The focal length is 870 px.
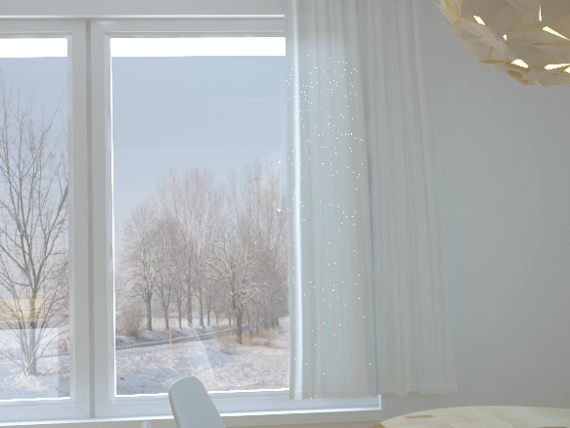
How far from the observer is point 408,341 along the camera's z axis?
406cm

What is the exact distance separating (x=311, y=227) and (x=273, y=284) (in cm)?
35

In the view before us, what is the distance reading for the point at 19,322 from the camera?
4075 millimetres

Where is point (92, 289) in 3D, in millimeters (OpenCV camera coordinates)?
(-928, 365, 4148)

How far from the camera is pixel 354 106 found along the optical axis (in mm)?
4165

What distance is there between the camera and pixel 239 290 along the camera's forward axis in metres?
4.21

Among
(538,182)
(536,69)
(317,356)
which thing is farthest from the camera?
(538,182)

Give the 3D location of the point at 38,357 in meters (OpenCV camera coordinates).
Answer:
(-1.17, 0.68, 4.08)

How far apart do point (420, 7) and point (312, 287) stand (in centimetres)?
147

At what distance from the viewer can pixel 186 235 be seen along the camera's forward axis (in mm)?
4198

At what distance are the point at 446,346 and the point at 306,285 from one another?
0.73 metres

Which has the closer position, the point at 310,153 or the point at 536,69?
the point at 536,69

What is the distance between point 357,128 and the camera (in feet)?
13.6

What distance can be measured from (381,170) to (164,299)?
1.21 metres

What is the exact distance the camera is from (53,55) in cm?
419

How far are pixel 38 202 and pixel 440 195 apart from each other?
6.35 ft

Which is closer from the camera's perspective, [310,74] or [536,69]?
[536,69]

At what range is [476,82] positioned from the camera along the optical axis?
4.33m

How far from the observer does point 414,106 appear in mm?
4218

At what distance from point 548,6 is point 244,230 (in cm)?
263

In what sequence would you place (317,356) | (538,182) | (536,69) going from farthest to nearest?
(538,182)
(317,356)
(536,69)

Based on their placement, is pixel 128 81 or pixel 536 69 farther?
pixel 128 81

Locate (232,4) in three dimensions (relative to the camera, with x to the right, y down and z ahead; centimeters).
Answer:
(-26, -103, 421)
